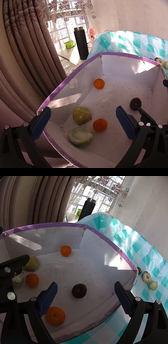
camera-to-dark fruit at column 79, row 290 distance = 0.183 metres
Euclidean the spot at column 28, row 277–the dark fruit at column 79, row 290 = 0.130 metres
the spot at column 96, row 258 z-depth = 0.287 metres
measured depth of the spot at column 30, row 250 = 0.223 metres
the spot at column 91, row 216 camera distance = 0.292 metres
the spot at column 40, row 322 depth (from camera) = 0.040 metres
range delta the spot at column 146, row 255 minus the spot at column 28, row 277 = 0.240 metres
the spot at column 91, row 216 → the spot at column 146, row 255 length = 0.411 metres
